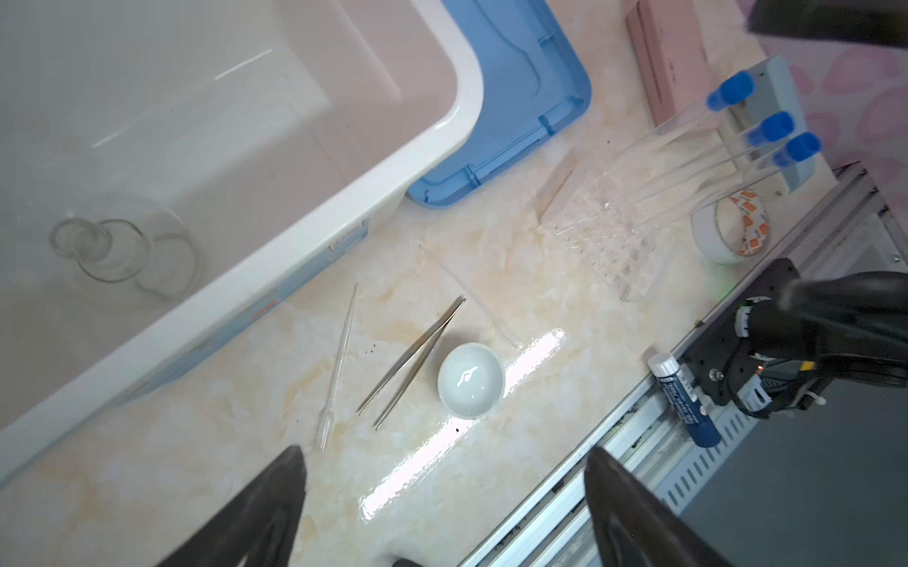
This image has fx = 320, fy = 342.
[request] What direction should the gripper shift laterally to get farther from the white dish at (470, 380)?
[reply] left
[request] right or left: gripper position relative to the white bin at (344, 208) in the photo?
[reply] right
[request] Does the dropper need to move down or up in the image so that it reaches the white bin at (344, 208)?
[reply] up
[request] Should the gripper move right or left so that it ends up farther from the dropper?
[reply] right
[request] Quick one: is the white dish at (470, 380) closer to the lens than the white bin at (344, 208), or farther?
[reply] farther
